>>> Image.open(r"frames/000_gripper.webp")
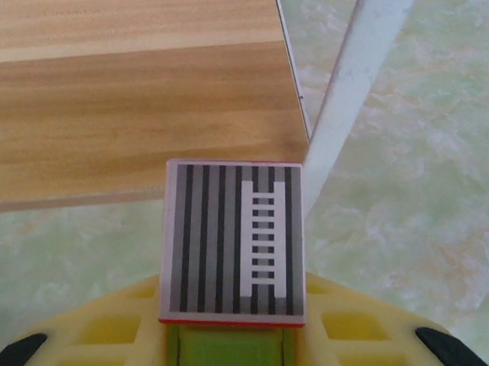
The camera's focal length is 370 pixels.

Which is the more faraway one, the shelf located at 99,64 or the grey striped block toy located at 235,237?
the shelf

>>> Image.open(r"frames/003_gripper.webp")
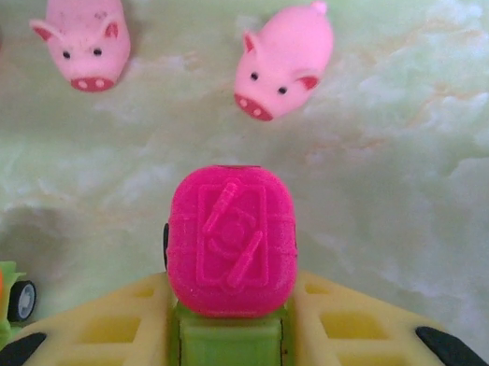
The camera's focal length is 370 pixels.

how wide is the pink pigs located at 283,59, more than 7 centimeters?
no

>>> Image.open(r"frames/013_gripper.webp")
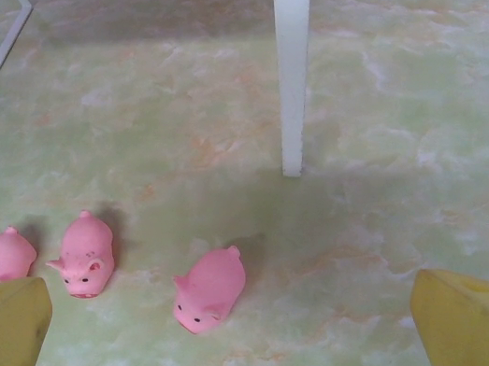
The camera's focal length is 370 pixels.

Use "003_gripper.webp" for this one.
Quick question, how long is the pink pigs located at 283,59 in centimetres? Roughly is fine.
4 centimeters

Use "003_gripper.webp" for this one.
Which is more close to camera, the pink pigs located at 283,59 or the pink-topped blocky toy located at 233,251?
the pink-topped blocky toy

